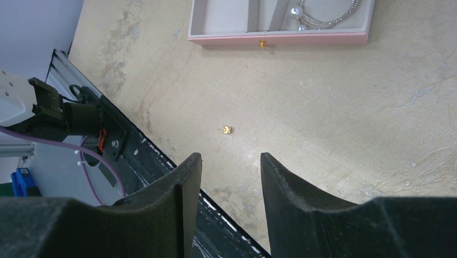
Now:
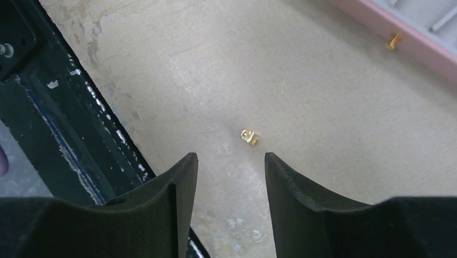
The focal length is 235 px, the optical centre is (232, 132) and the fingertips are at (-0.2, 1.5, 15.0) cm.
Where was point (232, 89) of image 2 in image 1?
[210, 110]
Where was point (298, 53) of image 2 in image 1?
[232, 74]
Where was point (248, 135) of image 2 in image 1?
[225, 129]
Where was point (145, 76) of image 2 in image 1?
[172, 125]
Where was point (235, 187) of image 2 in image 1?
[233, 165]
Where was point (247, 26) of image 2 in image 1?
[206, 76]
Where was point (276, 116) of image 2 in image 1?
[235, 111]
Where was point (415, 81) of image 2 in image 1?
[292, 54]
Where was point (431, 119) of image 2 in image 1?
[312, 68]
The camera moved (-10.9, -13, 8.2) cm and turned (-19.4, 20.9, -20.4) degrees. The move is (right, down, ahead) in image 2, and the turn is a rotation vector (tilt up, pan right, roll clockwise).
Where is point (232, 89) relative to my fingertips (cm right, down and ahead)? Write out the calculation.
Same point in image 1: (210, 110)
Lens distortion: small
Corrected for the turn = (210, 110) rotated by (19.4, -20.9, 20.4) degrees = (138, -8)
Shift in y = -8 − 89 = -97 px
Pixels from centre = -8 − 132 = -140 px
Depth = (focal length × move down − pixels from centre × move ahead) ÷ shift = (235 × (-13) − (-140) × 8.2) ÷ (-97) = (-3055 − (-1148)) ÷ (-97) = -1907 ÷ (-97) = 19.7 cm
Right of the camera = (x − centre x) × depth ÷ focal length = (232 − 232) × 19.7 ÷ 235 = 0.0 cm
Down from the camera = (y − centre y) × depth ÷ focal length = (89 − 132) × 19.7 ÷ 235 = -3.6 cm
Offset = (right, down, depth) − fingertips = (0.0, -3.6, 19.7) − (-0.2, 1.5, 15.0) = (0.2, -5.1, 4.7) cm
Would the fingertips close on that exact spot? no
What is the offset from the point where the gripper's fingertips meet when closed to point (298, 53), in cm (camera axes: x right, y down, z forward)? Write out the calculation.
Same point in image 1: (232, 74)
Lens distortion: small
Corrected for the turn = (232, 74) rotated by (19.4, -20.9, 20.4) degrees = (178, -40)
Shift in x = 178 − 298 = -120 px
Pixels from centre = 178 − 232 = -54 px
Depth = (focal length × move right − pixels from centre × move ahead) ÷ shift = (235 × (-10.9) − (-54) × 8.2) ÷ (-120) = (-2561.5 − (-442.8)) ÷ (-120) = -2118.7 ÷ (-120) = 17.7 cm
Right of the camera = (x − centre x) × depth ÷ focal length = (298 − 232) × 17.7 ÷ 235 = 5.0 cm
Down from the camera = (y − centre y) × depth ÷ focal length = (53 − 132) × 17.7 ÷ 235 = -6.0 cm
Offset = (right, down, depth) − fingertips = (5.0, -6.0, 17.7) − (-0.2, 1.5, 15.0) = (5.2, -7.5, 2.7) cm
Would the fingertips close on that exact spot? no
